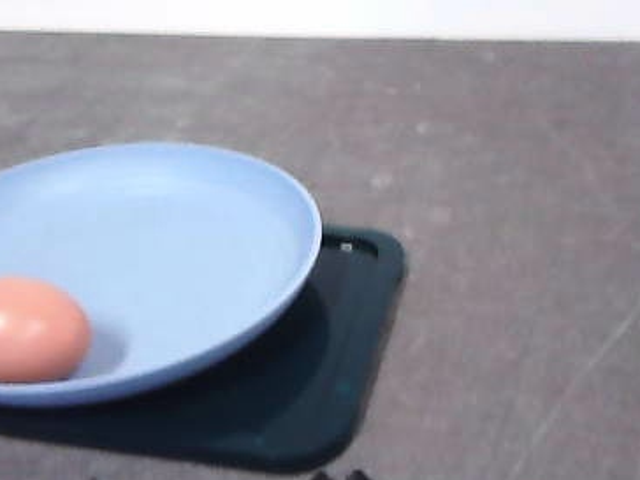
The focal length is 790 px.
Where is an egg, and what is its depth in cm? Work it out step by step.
Position in the image: (2, 327)
Edges: (11, 276), (11, 382)
Apparent span = 382 - 276 = 106 px
Real span ≈ 4.2 cm
Distance from the camera = focal length * real span / apparent span = 790 * 4.2 / 106 = 31.3 cm
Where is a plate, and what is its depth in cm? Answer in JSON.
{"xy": [183, 245], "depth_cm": 39.9}
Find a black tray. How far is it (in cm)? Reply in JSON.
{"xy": [276, 410], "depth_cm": 30.4}
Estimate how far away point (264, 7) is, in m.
0.711
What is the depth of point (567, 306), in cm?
36.1
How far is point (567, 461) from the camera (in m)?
0.284
